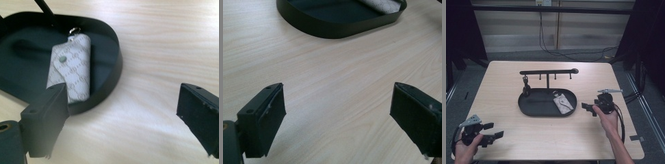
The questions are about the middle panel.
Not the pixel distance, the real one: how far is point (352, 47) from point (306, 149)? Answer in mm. Just about 164 mm.
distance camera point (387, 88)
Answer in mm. Roughly 212 mm from the viewpoint.
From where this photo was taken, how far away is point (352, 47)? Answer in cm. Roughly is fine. 24 cm.
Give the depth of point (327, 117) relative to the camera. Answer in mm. Maybe 159 mm.
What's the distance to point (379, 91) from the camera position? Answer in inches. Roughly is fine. I'd say 8 in.
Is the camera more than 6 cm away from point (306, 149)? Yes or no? yes
